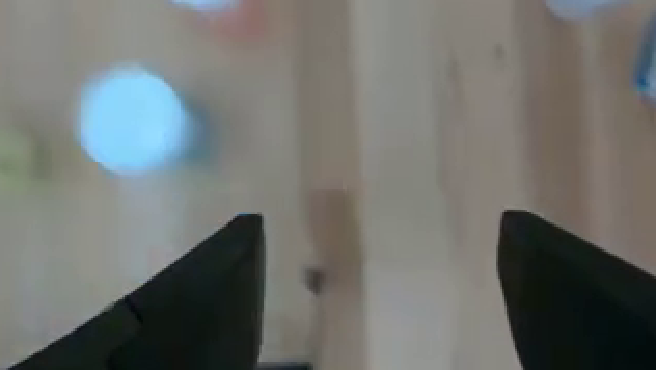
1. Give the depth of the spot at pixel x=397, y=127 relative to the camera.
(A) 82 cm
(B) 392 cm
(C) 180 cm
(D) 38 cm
(D) 38 cm
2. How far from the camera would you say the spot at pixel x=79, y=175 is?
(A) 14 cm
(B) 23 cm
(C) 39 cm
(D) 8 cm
(B) 23 cm
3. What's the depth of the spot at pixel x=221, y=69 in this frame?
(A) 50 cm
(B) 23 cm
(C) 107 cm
(B) 23 cm
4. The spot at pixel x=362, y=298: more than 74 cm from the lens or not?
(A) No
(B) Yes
(A) No
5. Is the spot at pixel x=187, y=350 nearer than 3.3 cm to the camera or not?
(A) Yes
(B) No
(B) No
